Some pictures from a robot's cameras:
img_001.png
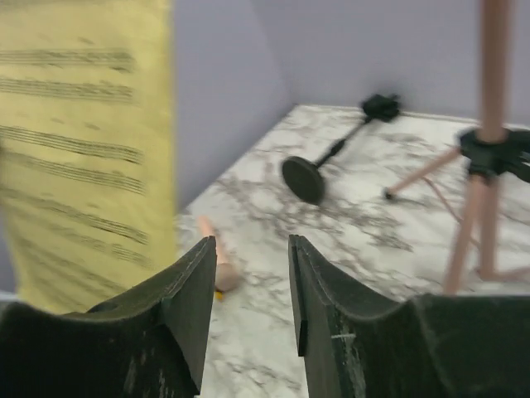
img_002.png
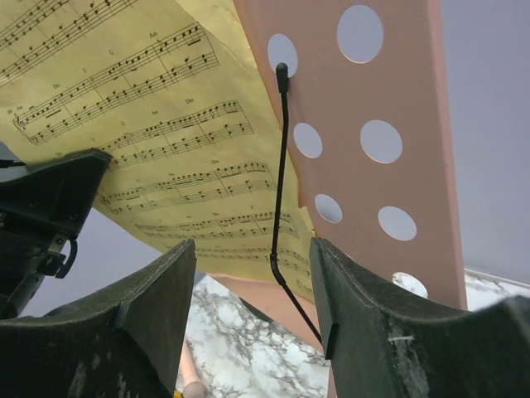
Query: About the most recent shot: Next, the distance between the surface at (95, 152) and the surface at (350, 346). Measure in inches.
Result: 8.7
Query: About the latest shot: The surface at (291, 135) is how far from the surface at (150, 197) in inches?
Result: 5.6
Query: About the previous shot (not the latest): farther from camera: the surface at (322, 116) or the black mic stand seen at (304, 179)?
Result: surface at (322, 116)
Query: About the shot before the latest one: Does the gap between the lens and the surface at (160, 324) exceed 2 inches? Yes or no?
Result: Yes.
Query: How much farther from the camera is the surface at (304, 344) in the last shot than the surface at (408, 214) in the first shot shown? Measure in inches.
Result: 7.3
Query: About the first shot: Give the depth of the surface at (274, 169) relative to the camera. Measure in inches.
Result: 32.2
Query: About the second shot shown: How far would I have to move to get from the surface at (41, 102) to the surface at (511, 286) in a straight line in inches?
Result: 31.9
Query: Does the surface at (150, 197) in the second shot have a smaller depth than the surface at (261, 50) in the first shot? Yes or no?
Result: Yes.
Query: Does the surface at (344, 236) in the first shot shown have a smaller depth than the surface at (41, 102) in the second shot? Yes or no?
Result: No.
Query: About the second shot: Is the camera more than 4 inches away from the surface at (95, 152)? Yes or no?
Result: Yes.
